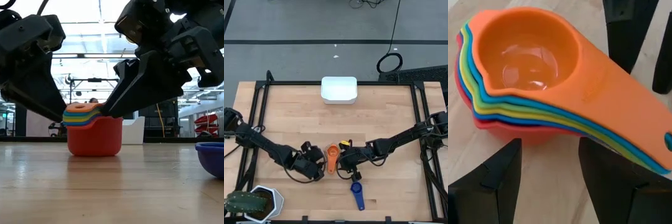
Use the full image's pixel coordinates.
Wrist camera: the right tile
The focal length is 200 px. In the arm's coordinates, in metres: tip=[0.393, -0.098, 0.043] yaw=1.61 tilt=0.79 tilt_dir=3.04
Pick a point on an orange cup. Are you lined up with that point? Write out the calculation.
Orange cup: pixel (531, 53)
Where the gripper would land, going straight down: (538, 165)
Gap right in the image ≈ -0.013 m
Gap up in the image ≈ 0.057 m
Image right, in the arm's axes = (cos(yaw), sin(yaw)) = (cos(1.61), sin(1.61)) = (-0.039, 0.999)
Image up, in the arm's axes = (-sin(yaw), cos(yaw)) = (-0.999, -0.039)
Move = gap right × image right + gap up × image up = -0.013 × (-0.039, 0.999) + 0.057 × (-0.999, -0.039) = (-0.056, -0.015) m
New position = tip + move = (0.393, -0.098) + (-0.056, -0.015) = (0.337, -0.113) m
Length of the move = √((-0.056)² + (-0.015)²) = 0.058 m
Lined up (within 0.02 m)? 0.058 ≥ 0.02, so no
